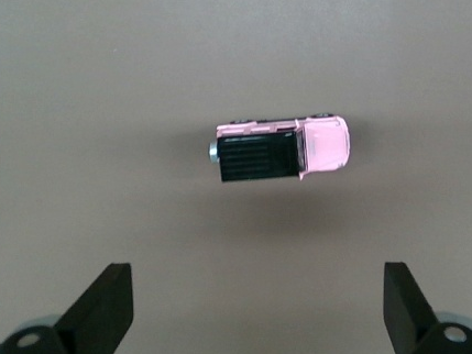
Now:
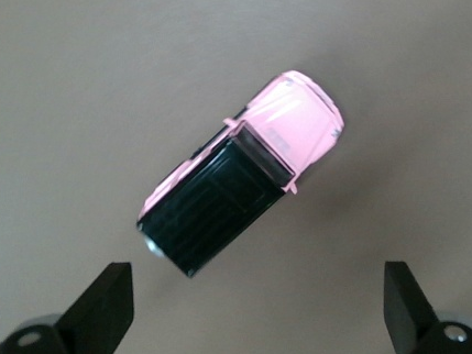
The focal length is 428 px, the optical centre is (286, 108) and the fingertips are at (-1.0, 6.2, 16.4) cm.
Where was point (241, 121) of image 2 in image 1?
[302, 126]
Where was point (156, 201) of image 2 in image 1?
[231, 133]
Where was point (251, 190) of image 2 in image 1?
[285, 163]
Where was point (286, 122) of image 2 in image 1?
[322, 142]
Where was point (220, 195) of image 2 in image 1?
[269, 154]
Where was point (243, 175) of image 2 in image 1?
[287, 153]
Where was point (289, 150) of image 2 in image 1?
[314, 157]
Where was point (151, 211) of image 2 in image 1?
[227, 137]
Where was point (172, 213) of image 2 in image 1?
[239, 146]
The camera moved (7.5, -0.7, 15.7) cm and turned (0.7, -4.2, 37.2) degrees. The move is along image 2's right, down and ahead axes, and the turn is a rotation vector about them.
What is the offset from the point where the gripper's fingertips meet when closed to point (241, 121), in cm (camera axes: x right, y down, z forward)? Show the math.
In image 1: (302, 126)
Lens distortion: small
With the camera's turn undone = (302, 126) rotated by (-0.7, 4.2, -37.2) degrees = (341, 108)
Parallax in x = 341 - 241 = 100 px
Pixels from centre = 341 - 286 = 55 px
Depth = (focal length * move right - pixels from centre * move ahead) / parallax = (428 * 7.5 - 55 * 15.7) / 100 = (3210 - 863.5) / 100 = 2346.5 / 100 = 23.5 cm
Right of the camera = (x - centre x) * depth / focal length = (241 - 286) * 23.5 / 428 = -2.5 cm
Down from the camera = (y - centre y) * depth / focal length = (121 - 108) * 23.5 / 428 = 0.7 cm
Offset = (right, down, depth) - fingertips = (-2.5, 0.7, 23.5) - (-1.0, 6.2, 16.4) = (-1.5, -5.5, 7.1) cm
Between the fingers? no
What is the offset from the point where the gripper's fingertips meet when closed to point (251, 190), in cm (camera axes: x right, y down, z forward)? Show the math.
In image 1: (285, 163)
Lens distortion: small
With the camera's turn undone = (285, 163) rotated by (-0.7, 4.2, -37.2) degrees = (350, 148)
Parallax in x = 350 - 251 = 99 px
Pixels from centre = 350 - 286 = 64 px
Depth = (focal length * move right - pixels from centre * move ahead) / parallax = (428 * 7.5 - 64 * 15.7) / 99 = (3210 - 1004.8) / 99 = 2205.2 / 99 = 22.3 cm
Right of the camera = (x - centre x) * depth / focal length = (251 - 286) * 22.3 / 428 = -1.8 cm
Down from the camera = (y - centre y) * depth / focal length = (190 - 108) * 22.3 / 428 = 4.3 cm
Offset = (right, down, depth) - fingertips = (-1.8, 4.3, 22.3) - (-1.0, 6.2, 16.4) = (-0.8, -1.9, 5.9) cm
Between the fingers? no
